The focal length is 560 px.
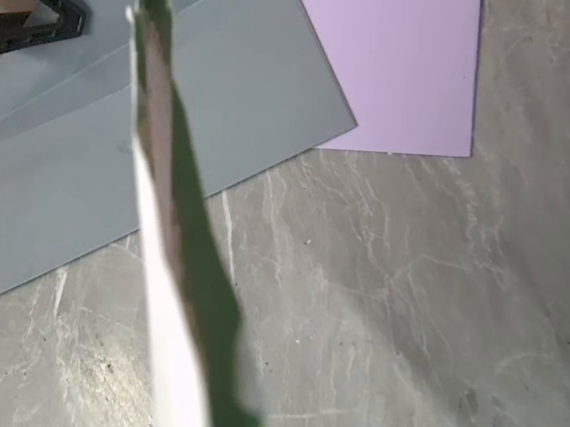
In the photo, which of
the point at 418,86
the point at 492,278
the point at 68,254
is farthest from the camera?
the point at 68,254

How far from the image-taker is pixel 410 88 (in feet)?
0.897

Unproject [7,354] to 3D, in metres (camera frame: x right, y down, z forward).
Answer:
(-0.154, 0.072, 0.297)

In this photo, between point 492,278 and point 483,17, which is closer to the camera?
point 492,278

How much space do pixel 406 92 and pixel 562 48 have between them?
0.064 meters

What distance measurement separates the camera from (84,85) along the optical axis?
331 millimetres

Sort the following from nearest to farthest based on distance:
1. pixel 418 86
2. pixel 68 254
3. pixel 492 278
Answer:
pixel 492 278
pixel 418 86
pixel 68 254

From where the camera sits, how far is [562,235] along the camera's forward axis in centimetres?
24.4

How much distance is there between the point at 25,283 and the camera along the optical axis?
1.004 feet

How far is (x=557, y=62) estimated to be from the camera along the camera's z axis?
0.855 feet

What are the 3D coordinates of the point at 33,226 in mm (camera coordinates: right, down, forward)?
(-149, 7, 314)

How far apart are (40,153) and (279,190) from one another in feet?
0.512

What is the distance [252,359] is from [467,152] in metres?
0.126

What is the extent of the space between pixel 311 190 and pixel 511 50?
10.5cm

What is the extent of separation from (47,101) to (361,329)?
0.752 ft

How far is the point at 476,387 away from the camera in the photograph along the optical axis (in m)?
0.239

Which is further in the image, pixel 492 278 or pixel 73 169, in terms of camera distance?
pixel 73 169

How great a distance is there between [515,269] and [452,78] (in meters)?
0.082

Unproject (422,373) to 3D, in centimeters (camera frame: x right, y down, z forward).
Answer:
(5.0, 5.7, 24.4)

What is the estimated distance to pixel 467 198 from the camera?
25.6 cm

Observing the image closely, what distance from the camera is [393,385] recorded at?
0.807 ft

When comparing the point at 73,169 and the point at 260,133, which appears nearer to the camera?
the point at 260,133

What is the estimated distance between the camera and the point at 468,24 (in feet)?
0.899
